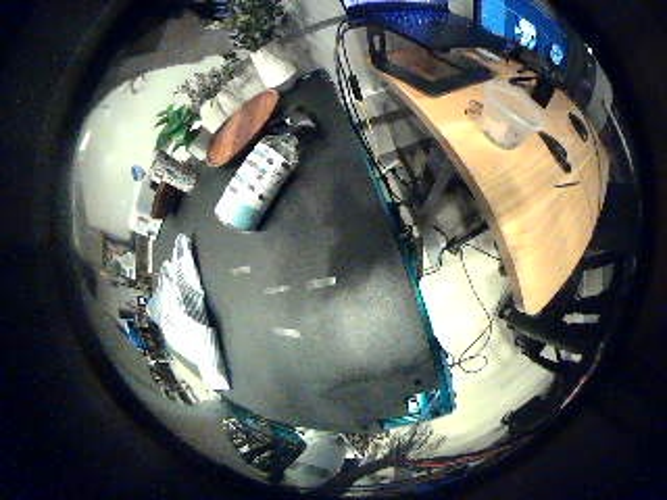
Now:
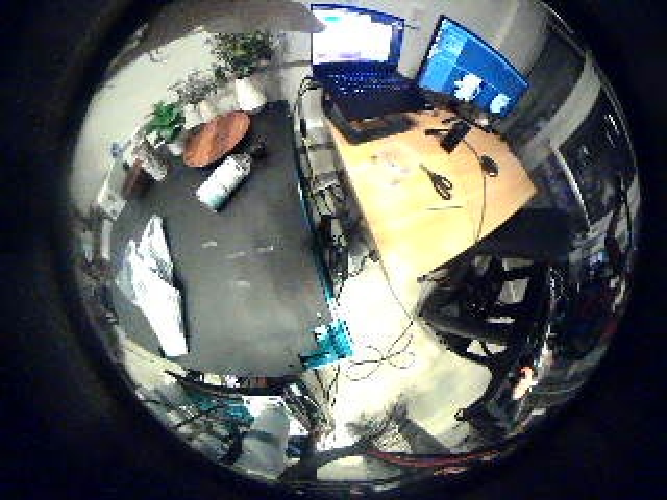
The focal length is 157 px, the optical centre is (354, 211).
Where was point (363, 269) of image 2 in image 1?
[443, 265]
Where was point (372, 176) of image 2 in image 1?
[475, 137]
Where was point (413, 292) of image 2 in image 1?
[496, 289]
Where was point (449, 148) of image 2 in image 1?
[542, 103]
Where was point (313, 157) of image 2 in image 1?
[370, 136]
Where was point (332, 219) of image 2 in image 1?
[398, 207]
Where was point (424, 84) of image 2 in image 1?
[485, 24]
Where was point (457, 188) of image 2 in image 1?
[569, 156]
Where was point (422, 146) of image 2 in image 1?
[516, 98]
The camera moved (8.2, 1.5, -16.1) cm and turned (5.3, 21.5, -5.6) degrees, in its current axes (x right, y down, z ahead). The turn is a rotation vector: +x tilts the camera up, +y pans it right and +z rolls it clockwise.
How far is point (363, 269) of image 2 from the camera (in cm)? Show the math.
In image 1: (443, 265)
Lens distortion: too large to triangulate
Estimated depth: about 111.1 cm
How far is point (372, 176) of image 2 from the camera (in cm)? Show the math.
In image 1: (475, 137)
Lens distortion: too large to triangulate
Estimated depth: about 44.3 cm
